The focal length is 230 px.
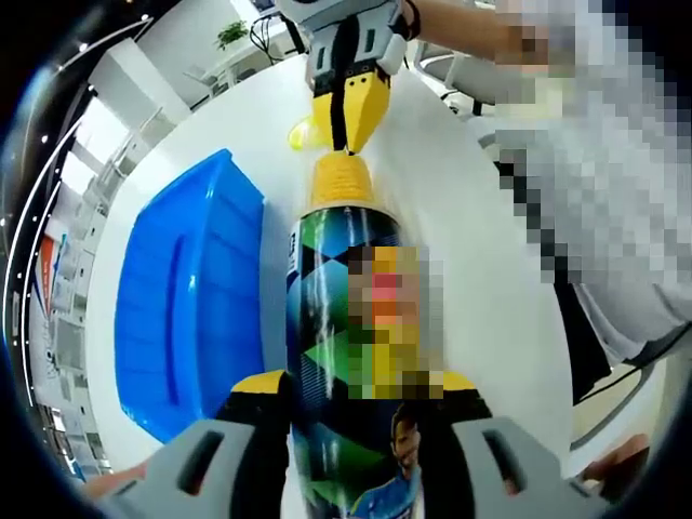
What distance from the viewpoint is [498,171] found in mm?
167

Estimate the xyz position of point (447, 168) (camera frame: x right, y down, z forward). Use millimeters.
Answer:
(83, -85, 179)

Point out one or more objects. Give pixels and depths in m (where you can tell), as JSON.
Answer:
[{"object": "blue box", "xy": [189, 292]}, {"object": "white table", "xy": [454, 216], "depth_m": 0.162}, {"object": "lid", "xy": [300, 134], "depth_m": 0.240}, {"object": "tall chip container", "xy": [344, 324], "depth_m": 0.087}]

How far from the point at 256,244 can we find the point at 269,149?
0.14 metres

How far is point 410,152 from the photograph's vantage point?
0.19 m

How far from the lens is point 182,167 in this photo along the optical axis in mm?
330

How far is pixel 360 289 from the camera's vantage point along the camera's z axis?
0.09m

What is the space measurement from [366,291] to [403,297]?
16 millimetres

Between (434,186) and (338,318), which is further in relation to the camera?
(434,186)

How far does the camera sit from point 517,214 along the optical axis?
0.488ft

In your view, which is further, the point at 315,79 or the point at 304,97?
the point at 304,97

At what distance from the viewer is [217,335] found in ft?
0.38

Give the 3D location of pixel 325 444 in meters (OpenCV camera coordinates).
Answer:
(-0.011, 0.072, 0.069)

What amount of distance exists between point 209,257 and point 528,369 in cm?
22.5

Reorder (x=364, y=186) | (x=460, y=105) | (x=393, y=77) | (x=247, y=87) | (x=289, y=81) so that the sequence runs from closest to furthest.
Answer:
(x=364, y=186) → (x=393, y=77) → (x=289, y=81) → (x=247, y=87) → (x=460, y=105)

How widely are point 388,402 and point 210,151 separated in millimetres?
431

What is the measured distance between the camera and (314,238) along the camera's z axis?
0.10m

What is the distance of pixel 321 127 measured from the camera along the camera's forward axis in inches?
5.56
